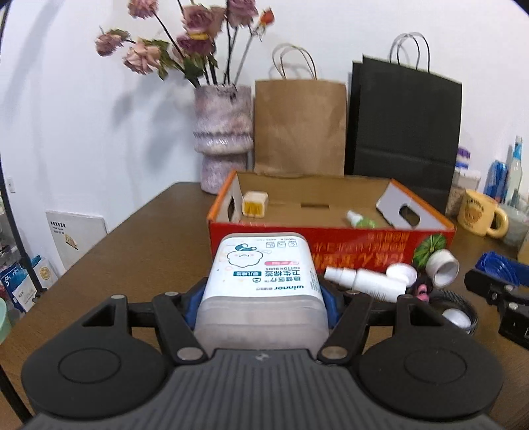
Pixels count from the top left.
From the camera's point of view, does the red cardboard box at pixel (331, 248) need to move closer or farther to get to the small yellow cube at pixel (255, 203)?
(a) closer (b) farther
b
Moving the white cotton bud box at pixel (261, 281) toward the white cap at pixel (443, 263): is that a move to the left or to the right in this view?
(a) right (b) left
a
Select right or left: which side of the red cardboard box at pixel (331, 248) is the white cap at pixel (443, 263) on in the image?
(a) left (b) right
b
To bring the white spray bottle at pixel (367, 281) to the small yellow cube at pixel (255, 203), is the motion to the right or to the left in the image?
(a) left (b) right
a
Moving the brown bag at pixel (299, 129) toward the white spray bottle at pixel (367, 281): up or down, as seen in the picture?
(a) up (b) down
b
